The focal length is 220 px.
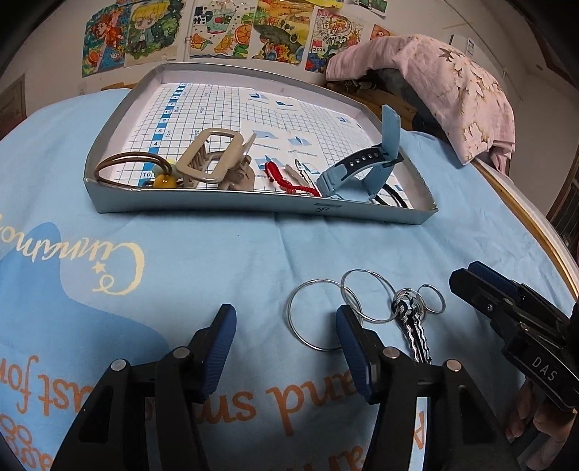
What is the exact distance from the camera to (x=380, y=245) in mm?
187

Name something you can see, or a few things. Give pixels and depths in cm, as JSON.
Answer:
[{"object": "black-and-white braided strap", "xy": [416, 335], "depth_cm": 11.9}, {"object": "tray", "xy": [231, 205], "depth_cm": 15.2}]

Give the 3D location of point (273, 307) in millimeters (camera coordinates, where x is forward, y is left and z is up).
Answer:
(120, 9, -40)

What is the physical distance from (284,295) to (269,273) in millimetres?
18

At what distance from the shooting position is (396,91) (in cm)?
58.0

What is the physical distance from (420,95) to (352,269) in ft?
1.94

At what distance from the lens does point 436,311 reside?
0.455 feet

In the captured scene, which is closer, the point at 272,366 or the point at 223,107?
the point at 272,366

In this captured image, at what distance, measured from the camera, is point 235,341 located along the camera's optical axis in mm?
100

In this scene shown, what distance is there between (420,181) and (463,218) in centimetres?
8.1

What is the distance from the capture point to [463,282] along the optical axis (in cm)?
11.5

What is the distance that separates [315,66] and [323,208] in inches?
42.73

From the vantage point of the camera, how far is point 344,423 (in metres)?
0.08

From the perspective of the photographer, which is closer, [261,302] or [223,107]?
[261,302]

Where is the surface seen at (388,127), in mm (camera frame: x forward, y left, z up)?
(148, -76, 85)

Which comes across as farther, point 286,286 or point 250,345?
point 286,286

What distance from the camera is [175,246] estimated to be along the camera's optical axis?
128 mm

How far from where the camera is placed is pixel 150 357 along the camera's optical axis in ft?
0.26
